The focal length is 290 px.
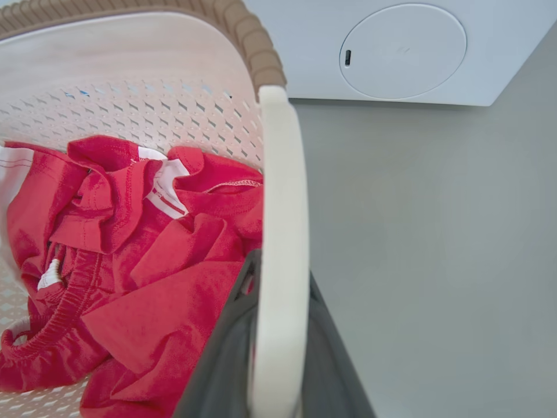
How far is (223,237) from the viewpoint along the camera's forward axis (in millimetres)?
165

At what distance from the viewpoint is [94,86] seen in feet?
0.518

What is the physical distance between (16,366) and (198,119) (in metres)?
0.196

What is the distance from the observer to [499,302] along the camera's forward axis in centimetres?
17.0

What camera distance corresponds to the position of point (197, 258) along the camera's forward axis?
16.5cm

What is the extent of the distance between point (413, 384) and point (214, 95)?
20.1cm

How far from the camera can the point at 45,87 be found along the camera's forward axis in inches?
6.19

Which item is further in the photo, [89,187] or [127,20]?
[89,187]

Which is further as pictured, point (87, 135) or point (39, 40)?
point (87, 135)

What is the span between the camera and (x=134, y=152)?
19.8cm

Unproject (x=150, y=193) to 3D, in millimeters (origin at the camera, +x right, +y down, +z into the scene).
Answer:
(-88, -11, 191)

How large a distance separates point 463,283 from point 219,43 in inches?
7.38

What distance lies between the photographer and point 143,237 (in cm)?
18.9

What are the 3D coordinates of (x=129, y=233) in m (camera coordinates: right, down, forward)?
(-0.098, 0.016, 0.181)

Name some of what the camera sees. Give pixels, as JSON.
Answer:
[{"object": "white bar", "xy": [279, 232]}, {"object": "round cap", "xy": [402, 51]}]

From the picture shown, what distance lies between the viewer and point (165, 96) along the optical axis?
16.0cm

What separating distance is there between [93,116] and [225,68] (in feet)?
0.346
